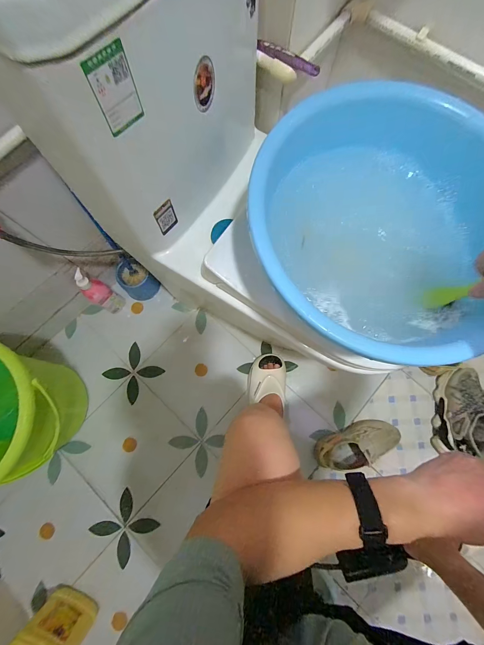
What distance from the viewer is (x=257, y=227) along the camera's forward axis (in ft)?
1.024

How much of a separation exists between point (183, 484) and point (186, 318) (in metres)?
0.497

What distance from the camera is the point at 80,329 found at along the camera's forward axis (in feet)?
2.904

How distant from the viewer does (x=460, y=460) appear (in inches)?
12.06

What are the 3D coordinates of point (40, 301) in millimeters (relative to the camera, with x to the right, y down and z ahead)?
(-569, -58, 742)

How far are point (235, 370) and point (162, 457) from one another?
1.088ft

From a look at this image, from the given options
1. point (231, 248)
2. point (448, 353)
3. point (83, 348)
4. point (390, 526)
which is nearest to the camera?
point (390, 526)

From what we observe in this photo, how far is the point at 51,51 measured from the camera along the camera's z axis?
0.669 ft

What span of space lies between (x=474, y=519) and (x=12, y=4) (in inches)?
22.54

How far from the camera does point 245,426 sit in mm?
358

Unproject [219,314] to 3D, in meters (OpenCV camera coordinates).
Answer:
(-0.075, -0.027, 0.871)

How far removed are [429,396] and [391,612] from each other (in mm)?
581

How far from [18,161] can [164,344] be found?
0.545 m

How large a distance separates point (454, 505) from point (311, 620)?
23.0 cm

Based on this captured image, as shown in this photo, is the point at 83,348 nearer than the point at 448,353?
No

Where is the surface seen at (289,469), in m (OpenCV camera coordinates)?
(0.060, 0.184, 0.329)

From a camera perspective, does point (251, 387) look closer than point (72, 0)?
No

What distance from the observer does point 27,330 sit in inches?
28.66

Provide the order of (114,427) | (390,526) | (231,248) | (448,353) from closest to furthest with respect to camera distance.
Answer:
(390,526), (448,353), (231,248), (114,427)

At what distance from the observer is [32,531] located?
722 millimetres

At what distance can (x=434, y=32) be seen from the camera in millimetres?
500

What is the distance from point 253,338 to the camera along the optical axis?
0.860 metres

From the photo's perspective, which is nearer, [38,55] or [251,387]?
[38,55]
